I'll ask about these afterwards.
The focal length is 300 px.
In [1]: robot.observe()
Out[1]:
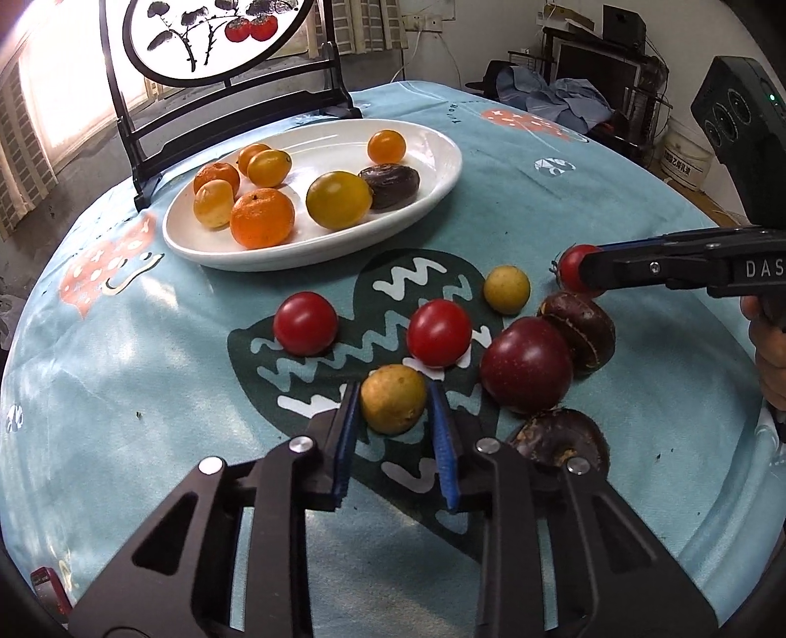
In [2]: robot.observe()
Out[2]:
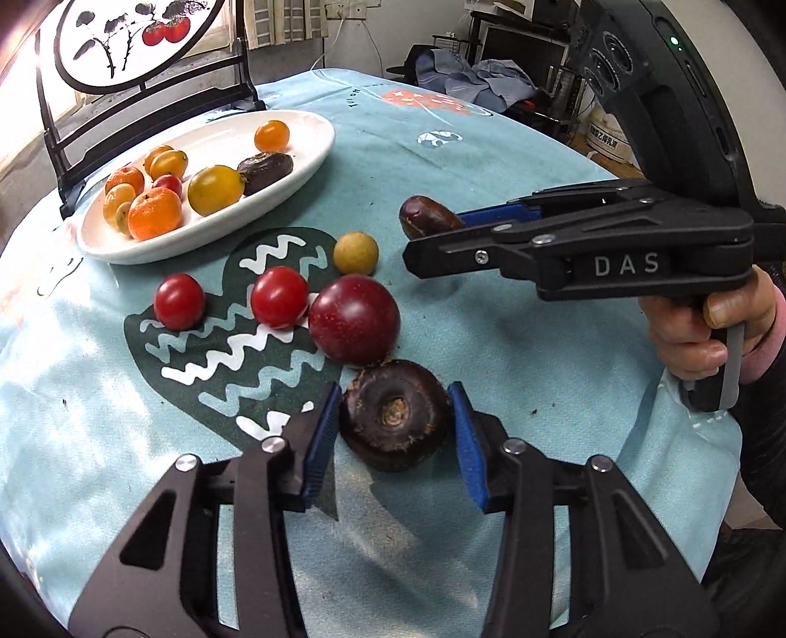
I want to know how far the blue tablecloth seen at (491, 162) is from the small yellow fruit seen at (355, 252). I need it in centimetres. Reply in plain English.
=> Just about 18.3 cm.
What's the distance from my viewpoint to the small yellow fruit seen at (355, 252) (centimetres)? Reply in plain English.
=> Roughly 15.3 cm from the viewpoint.
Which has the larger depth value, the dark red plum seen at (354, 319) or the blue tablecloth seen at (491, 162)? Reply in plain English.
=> The blue tablecloth is the farther one.
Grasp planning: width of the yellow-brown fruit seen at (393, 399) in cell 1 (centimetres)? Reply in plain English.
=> roughly 2.6 cm
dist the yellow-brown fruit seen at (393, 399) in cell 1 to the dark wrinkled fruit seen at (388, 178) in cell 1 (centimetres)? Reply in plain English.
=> approx 14.9 cm
